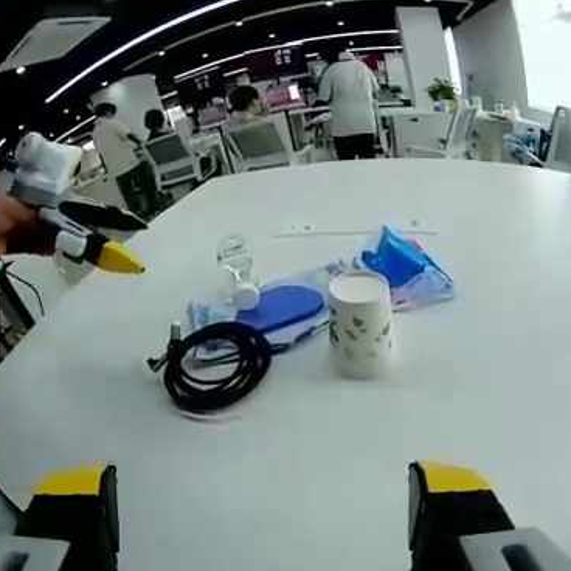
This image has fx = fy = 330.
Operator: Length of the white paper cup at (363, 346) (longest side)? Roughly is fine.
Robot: around 10 cm
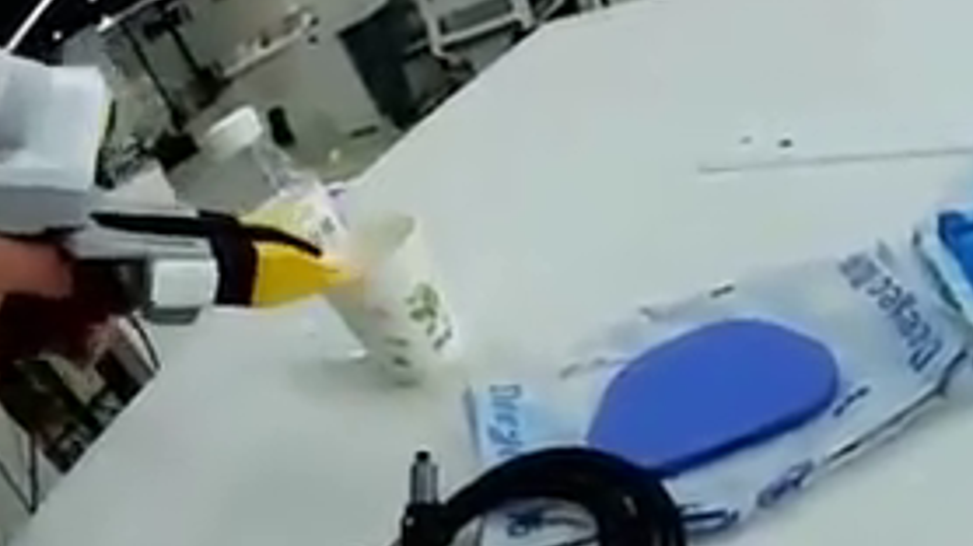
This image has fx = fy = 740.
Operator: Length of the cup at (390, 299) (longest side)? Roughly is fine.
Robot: around 10 cm
